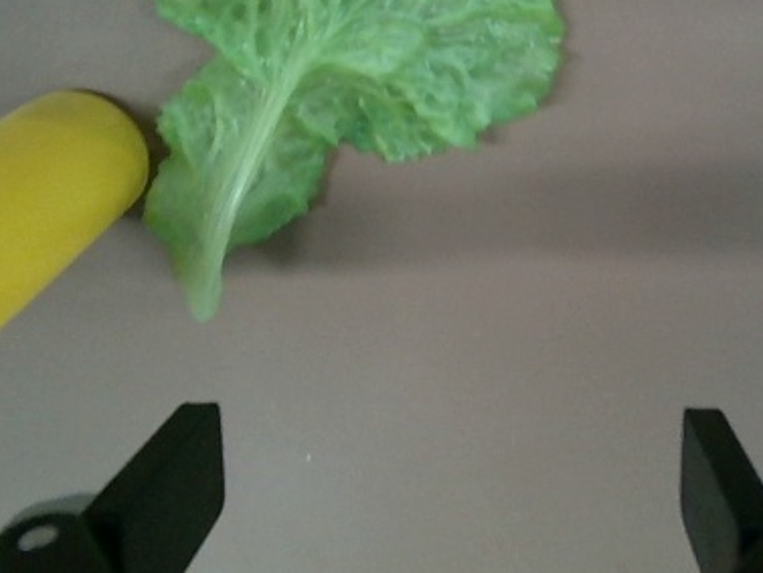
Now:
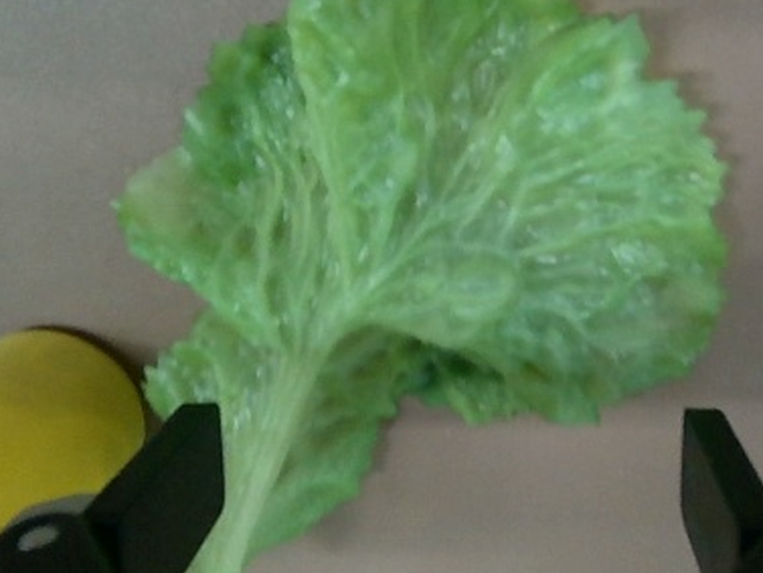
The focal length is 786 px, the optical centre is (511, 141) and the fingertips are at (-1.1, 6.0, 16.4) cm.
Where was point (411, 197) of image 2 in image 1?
out of view
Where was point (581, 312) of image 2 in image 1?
[467, 64]
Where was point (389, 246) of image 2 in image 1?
[341, 10]
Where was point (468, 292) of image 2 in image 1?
[393, 39]
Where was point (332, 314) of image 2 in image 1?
[301, 56]
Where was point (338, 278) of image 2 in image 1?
[305, 32]
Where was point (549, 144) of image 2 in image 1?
out of view
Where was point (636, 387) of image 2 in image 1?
[500, 117]
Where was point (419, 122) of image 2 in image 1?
out of view
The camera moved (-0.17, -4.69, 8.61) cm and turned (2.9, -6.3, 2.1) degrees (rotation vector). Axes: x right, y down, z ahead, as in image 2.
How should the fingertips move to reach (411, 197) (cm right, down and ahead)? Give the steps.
Match in image 1: out of view, so can't triangulate
Depth by eye: about 15.3 cm
Right of the camera = (x - centre x) * depth / focal length = (411 - 511) * 15.3 / 786 = -1.9 cm
Down from the camera = (y - centre y) * depth / focal length = (197 - 141) * 15.3 / 786 = 1.1 cm
Offset = (right, down, depth) - fingertips = (-1.9, 1.1, 15.3) - (-1.1, 6.0, 16.4) = (-0.8, -4.9, -1.1) cm
Would the fingertips close on that exact spot? no
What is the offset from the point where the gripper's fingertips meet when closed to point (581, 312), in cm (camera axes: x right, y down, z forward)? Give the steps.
Match in image 1: (467, 64)
Lens distortion: small
Without the rotation = (467, 64) rotated by (-2.9, 6.3, -2.1) degrees = (551, 104)
Disparity in y = 104 - 312 = -208 px
Pixels from centre = 104 - 141 = -37 px
Depth = (focal length * move down - pixels from centre * move ahead) / disparity = (786 * (-4.69) - (-37) * 8.61) / (-208) = (-3686.34 - (-318.57)) / (-208) = -3367.77 / (-208) = 16.2 cm
Right of the camera = (x - centre x) * depth / focal length = (581 - 511) * 16.2 / 786 = 1.4 cm
Down from the camera = (y - centre y) * depth / focal length = (312 - 141) * 16.2 / 786 = 3.5 cm
Offset = (right, down, depth) - fingertips = (1.4, 3.5, 16.2) - (-1.1, 6.0, 16.4) = (2.5, -2.5, -0.2) cm
Would the fingertips close on that exact spot? no
